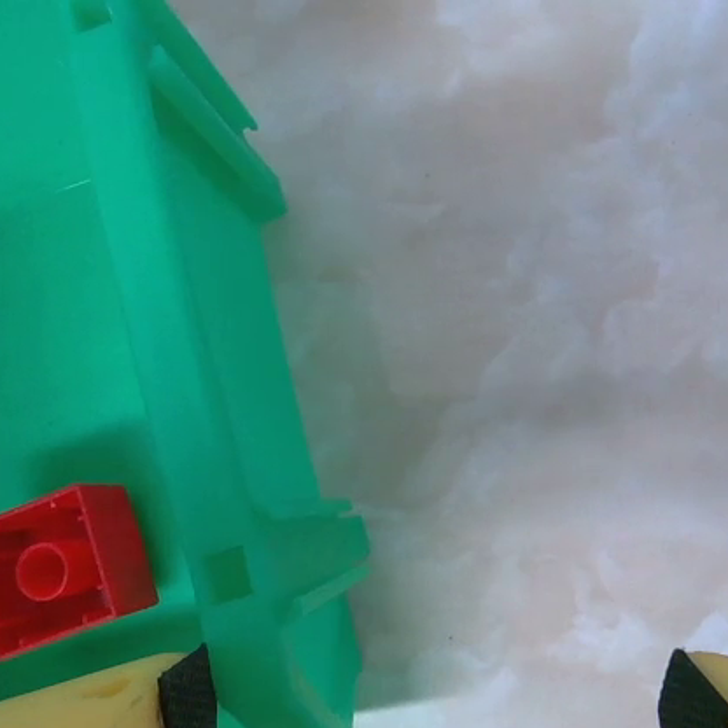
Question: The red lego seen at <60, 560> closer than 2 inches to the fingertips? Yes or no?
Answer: no

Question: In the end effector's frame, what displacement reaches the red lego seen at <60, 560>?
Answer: 3.4 inches left; 0.9 inches down; 2.4 inches forward

